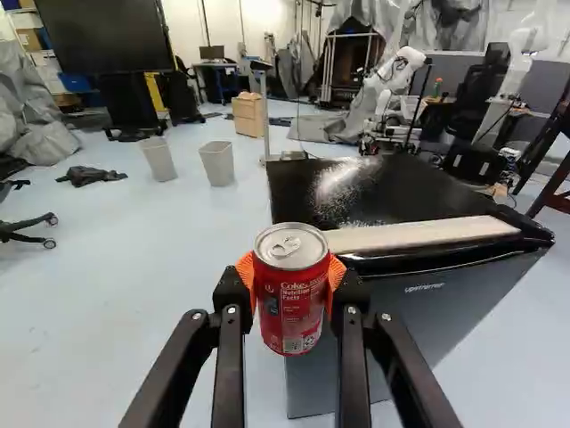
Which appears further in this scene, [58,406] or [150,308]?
[150,308]

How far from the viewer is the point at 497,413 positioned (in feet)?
2.53

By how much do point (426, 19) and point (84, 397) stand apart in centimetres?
473.3

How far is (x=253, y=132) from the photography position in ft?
11.99

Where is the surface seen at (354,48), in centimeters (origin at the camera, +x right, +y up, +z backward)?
(128.4, 358.9, -436.7)

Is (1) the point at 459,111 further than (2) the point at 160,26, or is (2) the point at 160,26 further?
(2) the point at 160,26

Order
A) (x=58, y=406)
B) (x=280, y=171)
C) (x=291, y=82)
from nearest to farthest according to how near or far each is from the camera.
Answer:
1. (x=280, y=171)
2. (x=58, y=406)
3. (x=291, y=82)

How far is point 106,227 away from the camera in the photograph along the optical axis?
1.70 metres

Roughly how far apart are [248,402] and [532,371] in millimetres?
1212

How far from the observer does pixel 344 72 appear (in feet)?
15.62

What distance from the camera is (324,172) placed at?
567 mm

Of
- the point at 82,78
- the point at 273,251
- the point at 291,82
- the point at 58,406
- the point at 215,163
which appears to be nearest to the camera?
the point at 273,251

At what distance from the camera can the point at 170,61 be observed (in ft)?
10.00

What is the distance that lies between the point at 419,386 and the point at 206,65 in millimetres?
7310

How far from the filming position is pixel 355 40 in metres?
4.27

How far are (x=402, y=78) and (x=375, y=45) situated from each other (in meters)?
2.96

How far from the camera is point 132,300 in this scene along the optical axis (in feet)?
3.88

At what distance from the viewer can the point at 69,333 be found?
102.2 centimetres

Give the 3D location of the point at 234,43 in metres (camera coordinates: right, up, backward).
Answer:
(-1.733, 5.337, -6.298)

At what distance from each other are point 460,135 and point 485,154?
1108mm

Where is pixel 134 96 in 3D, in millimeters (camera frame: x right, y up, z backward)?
(-2517, 1989, -3337)

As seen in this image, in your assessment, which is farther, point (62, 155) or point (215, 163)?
point (62, 155)

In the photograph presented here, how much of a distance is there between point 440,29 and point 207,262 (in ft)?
14.11
